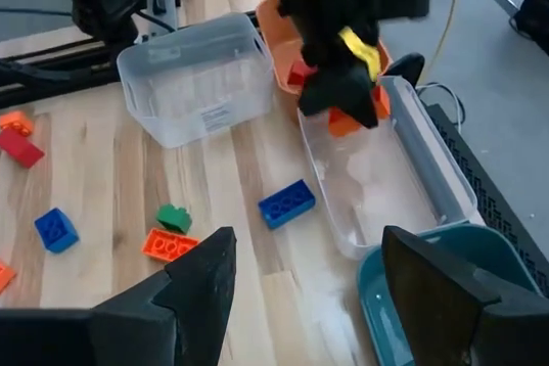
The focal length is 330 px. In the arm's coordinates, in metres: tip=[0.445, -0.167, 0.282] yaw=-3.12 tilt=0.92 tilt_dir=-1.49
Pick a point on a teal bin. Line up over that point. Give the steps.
Teal bin: at (385, 317)
Going straight down, the gripper lands at: (307, 344)
Gap right in the picture ≈ 0.085 m
Gap up in the picture ≈ 0.024 m
Picture right, in the arm's axes = (cos(yaw), sin(yaw)) = (cos(-3.12), sin(-3.12)) = (-1.000, -0.022)
Picture up, in the arm's axes = (-sin(yaw), cos(yaw)) = (0.022, -1.000)
Move = gap right * picture right + gap up * picture up = 0.085 * (-1.000, -0.022) + 0.024 * (0.022, -1.000) = (-0.084, -0.026) m
Goal = tip + move = (0.445, -0.167) + (-0.084, -0.026) = (0.361, -0.193) m
Length of the move = sqrt((-0.084)^2 + (-0.026)^2) = 0.088 m
Lined up to begin with (within 0.02 m)? 0.088 >= 0.02, so no
